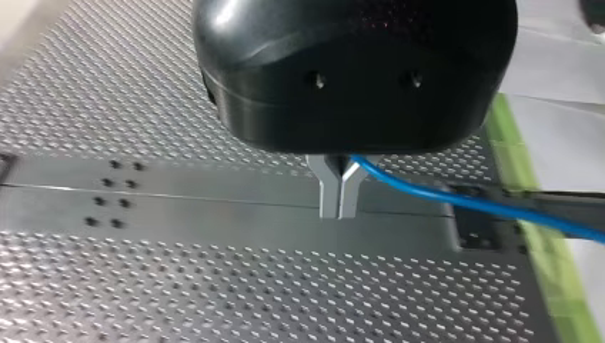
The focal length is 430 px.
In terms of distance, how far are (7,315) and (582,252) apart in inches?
26.05

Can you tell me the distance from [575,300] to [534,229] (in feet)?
0.321

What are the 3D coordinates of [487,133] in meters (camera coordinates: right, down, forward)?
(0.277, -0.079, 0.670)

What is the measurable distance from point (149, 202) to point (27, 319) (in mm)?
176

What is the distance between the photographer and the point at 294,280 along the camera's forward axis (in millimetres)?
491

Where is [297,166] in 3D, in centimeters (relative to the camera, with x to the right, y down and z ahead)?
(-1.4, -2.6, 59.8)

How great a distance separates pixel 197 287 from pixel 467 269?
31.5 cm

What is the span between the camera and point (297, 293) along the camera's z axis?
481 millimetres

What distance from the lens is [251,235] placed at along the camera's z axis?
0.524 m

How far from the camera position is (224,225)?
0.530 m

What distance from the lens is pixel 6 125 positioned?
60.2 cm

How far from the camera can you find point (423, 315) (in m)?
0.479

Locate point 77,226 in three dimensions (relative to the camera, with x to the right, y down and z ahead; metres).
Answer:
(-0.270, 0.049, 0.512)

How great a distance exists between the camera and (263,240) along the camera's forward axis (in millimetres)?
520

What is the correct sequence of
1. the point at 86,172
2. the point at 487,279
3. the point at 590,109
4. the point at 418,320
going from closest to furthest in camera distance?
the point at 418,320
the point at 487,279
the point at 86,172
the point at 590,109

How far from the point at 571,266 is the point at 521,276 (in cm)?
7.0

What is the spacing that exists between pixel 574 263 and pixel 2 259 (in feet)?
2.194

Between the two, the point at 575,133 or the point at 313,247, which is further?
the point at 575,133

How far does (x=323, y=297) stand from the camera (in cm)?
48.1

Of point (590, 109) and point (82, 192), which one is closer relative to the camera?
point (82, 192)

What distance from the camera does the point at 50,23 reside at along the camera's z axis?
2.486 ft

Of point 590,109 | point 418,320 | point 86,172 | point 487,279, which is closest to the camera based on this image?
point 418,320

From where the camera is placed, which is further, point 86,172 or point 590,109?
point 590,109
